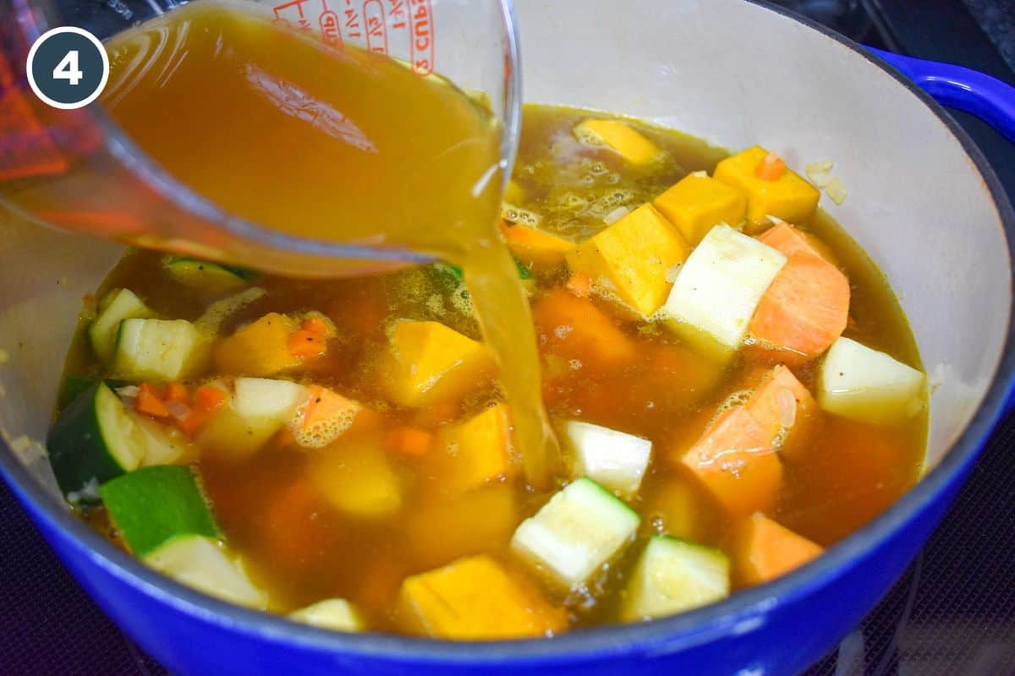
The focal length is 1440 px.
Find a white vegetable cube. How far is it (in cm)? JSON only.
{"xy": [575, 532], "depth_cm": 32.7}
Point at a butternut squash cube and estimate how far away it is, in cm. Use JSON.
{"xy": [476, 603], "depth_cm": 30.8}
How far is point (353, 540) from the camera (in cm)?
33.5
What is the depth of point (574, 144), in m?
0.450
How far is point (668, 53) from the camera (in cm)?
44.8
